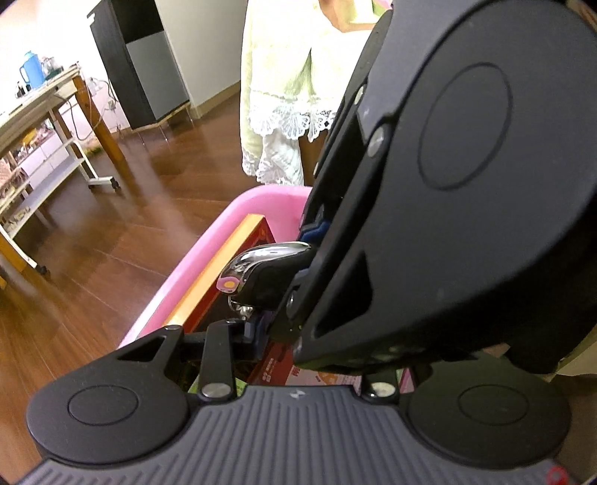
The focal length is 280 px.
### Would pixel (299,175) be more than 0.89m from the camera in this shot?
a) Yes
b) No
b

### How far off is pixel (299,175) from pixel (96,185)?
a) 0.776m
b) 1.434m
b

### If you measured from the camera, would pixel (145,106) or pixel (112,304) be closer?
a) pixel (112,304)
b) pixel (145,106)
a

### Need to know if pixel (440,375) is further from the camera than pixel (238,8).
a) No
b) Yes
a

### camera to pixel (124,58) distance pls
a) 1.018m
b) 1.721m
a

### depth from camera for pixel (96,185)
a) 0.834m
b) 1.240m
b

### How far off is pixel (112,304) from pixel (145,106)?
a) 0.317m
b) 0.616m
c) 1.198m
c

